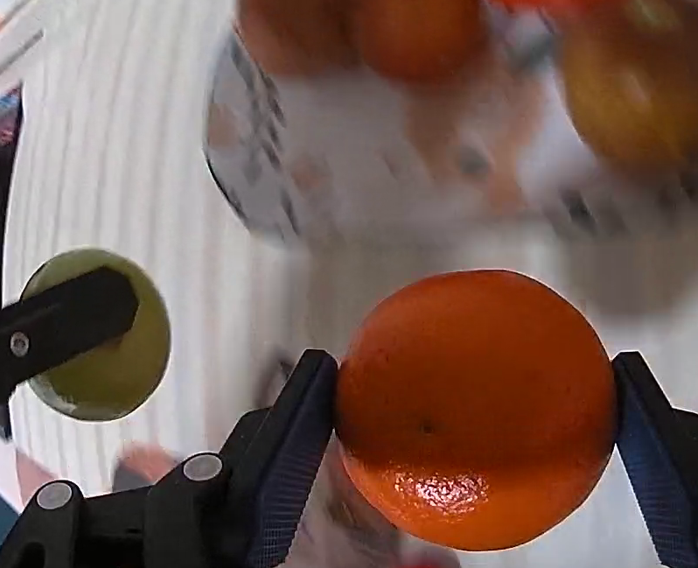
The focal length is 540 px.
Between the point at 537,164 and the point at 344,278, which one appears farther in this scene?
the point at 344,278

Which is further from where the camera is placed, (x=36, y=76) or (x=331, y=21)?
(x=36, y=76)

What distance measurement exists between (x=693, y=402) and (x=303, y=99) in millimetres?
230

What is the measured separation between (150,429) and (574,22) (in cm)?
34.2

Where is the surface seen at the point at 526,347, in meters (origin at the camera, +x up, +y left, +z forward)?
(-0.012, -0.031, 0.093)

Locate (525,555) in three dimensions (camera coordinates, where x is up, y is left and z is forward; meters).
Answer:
(-0.120, -0.070, 0.206)

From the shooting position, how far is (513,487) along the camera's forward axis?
0.09 metres

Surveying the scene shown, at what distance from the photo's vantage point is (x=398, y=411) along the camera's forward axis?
0.10 metres

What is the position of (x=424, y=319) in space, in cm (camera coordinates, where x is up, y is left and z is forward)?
(-0.7, -1.4, 10.2)

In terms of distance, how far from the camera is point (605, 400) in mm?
92

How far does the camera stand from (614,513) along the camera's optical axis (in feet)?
0.61

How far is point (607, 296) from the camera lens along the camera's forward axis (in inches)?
7.51

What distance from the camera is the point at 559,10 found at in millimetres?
165

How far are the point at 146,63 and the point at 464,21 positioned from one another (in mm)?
285

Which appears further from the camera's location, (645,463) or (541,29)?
(541,29)

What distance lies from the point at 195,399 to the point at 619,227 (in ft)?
0.84

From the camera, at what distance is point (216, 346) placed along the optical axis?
1.008 ft

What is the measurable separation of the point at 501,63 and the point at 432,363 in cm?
16.4

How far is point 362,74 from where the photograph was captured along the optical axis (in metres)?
0.25

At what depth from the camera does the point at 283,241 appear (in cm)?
28.1

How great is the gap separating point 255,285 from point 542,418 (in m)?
0.22

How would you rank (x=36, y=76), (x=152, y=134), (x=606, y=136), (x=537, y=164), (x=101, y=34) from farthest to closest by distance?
(x=36, y=76) → (x=101, y=34) → (x=152, y=134) → (x=537, y=164) → (x=606, y=136)

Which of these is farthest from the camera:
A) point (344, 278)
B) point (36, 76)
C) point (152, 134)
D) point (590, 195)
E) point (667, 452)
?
point (36, 76)
